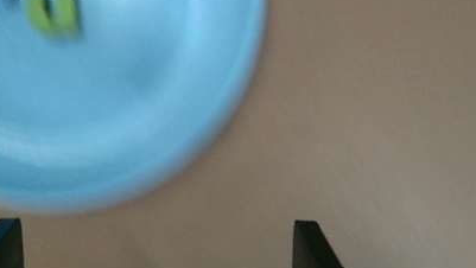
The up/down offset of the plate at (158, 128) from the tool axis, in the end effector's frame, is 3 centimetres up.
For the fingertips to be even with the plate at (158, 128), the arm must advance 6 centimetres.
